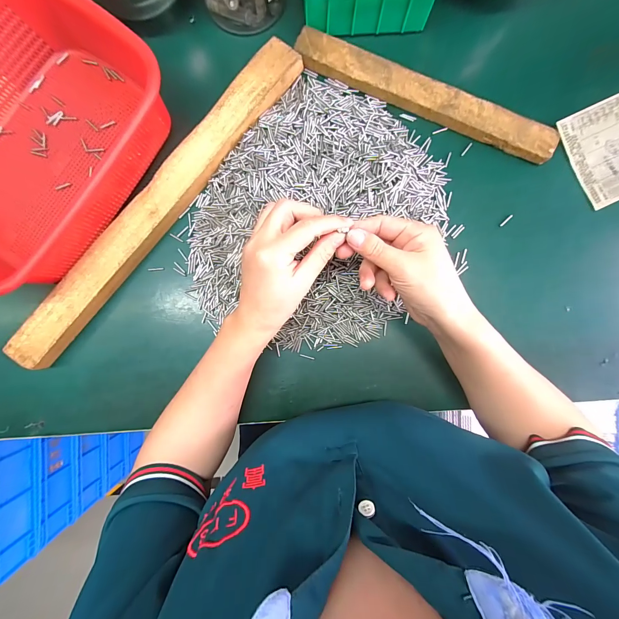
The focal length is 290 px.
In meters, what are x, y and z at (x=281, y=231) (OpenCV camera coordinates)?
(-0.023, -0.065, 0.242)

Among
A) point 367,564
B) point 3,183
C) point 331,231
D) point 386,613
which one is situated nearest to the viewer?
point 386,613

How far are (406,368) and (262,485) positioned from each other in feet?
0.658

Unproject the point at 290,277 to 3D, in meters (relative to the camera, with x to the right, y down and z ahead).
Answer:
(-0.016, -0.026, 0.243)

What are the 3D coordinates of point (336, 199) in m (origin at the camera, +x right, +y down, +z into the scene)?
(0.031, -0.123, 0.327)

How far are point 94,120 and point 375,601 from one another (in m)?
0.494

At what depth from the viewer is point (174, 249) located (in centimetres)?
34.0

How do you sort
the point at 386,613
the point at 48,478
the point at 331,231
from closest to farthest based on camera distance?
the point at 386,613, the point at 331,231, the point at 48,478

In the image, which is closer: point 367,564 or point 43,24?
point 367,564

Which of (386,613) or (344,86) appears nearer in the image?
(386,613)

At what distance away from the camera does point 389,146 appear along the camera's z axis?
32.9 cm

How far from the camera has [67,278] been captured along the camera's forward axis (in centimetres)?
32.0

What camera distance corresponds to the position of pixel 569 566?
0.147 meters

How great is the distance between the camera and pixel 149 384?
33.7cm

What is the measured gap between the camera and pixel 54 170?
0.338 metres

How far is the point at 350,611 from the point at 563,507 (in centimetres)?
13.6

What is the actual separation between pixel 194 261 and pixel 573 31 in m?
0.540

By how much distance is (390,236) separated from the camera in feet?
0.837

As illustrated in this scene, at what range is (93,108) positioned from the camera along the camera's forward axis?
33.6cm

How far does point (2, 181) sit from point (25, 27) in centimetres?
16.4

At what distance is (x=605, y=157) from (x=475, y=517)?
1.345 feet

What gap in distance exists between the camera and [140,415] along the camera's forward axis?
33.5 cm

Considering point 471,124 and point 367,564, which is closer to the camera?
point 367,564
